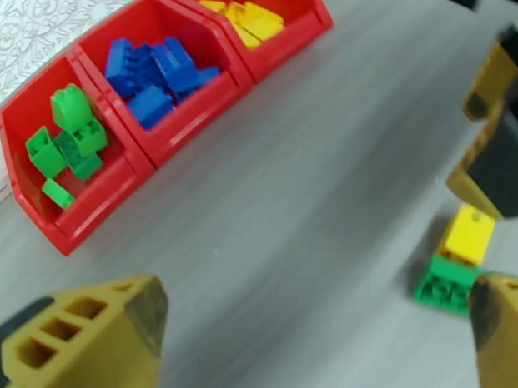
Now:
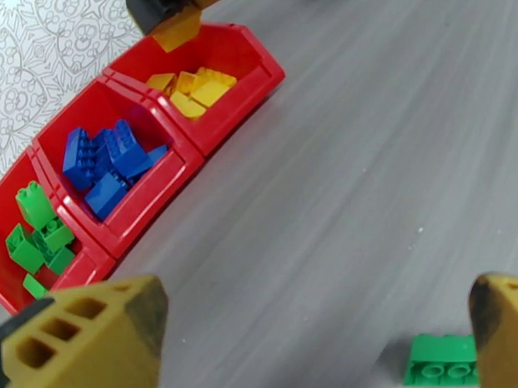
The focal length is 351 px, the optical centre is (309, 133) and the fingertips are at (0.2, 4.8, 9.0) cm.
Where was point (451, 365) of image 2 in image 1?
[456, 288]
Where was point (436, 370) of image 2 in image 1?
[443, 291]
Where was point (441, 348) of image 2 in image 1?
[452, 266]
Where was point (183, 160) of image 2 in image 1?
[237, 83]
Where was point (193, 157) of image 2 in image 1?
[246, 82]
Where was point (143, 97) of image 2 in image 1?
[206, 18]
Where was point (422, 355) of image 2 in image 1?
[438, 271]
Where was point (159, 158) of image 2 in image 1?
[212, 78]
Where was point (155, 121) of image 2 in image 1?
[215, 43]
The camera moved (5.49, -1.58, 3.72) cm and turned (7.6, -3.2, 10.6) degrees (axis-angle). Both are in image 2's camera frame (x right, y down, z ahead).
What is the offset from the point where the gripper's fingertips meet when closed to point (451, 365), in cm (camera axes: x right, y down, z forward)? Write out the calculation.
Match in image 1: (456, 288)
Lens distortion: small
Corrected for the turn = (456, 288) rotated by (-7.6, 3.2, -10.6) degrees = (524, 317)
Shift in x = 524 - 451 = 73 px
Pixels from centre = 524 - 309 = 215 px
Depth = (focal length * move right - pixels from centre * move ahead) / shift = (351 * 5.49 - 215 * 3.72) / 73 = (1926.99 - 799.8) / 73 = 1127.19 / 73 = 15.4 cm
Right of the camera ≈ 8.2 cm
Down from the camera ≈ 13.6 cm
From the fingertips = (right, down, depth) - fingertips = (8.2, 13.6, 15.4) - (0.2, 4.8, 9.0) = (8.0, 8.8, 6.4) cm
Would closing now pinch that exact spot? no
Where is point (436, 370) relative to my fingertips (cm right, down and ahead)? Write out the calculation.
Match in image 1: (443, 291)
Lens distortion: small
Corrected for the turn = (443, 291) rotated by (-7.6, 3.2, -10.6) degrees = (510, 323)
Shift in x = 510 - 436 = 74 px
Pixels from centre = 510 - 309 = 201 px
Depth = (focal length * move right - pixels from centre * move ahead) / shift = (351 * 5.49 - 201 * 3.72) / 74 = (1926.99 - 747.72) / 74 = 1179.27 / 74 = 15.9 cm
Right of the camera ≈ 7.6 cm
Down from the camera ≈ 14.2 cm
From the fingertips = (right, down, depth) - fingertips = (7.6, 14.2, 15.9) - (0.2, 4.8, 9.0) = (7.4, 9.4, 6.9) cm
Would closing now pinch that exact spot? no
